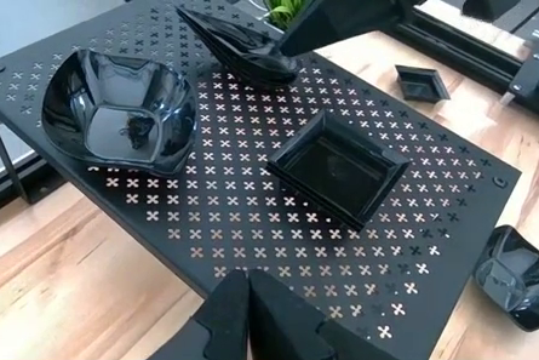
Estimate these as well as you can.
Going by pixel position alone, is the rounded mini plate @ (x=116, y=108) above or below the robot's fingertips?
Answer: Above
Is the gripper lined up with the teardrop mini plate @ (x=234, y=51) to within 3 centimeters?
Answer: No
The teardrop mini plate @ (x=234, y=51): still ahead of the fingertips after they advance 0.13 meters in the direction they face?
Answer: Yes
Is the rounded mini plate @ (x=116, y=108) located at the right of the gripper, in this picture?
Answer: No
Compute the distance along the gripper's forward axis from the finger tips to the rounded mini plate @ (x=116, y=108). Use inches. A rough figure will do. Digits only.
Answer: 6
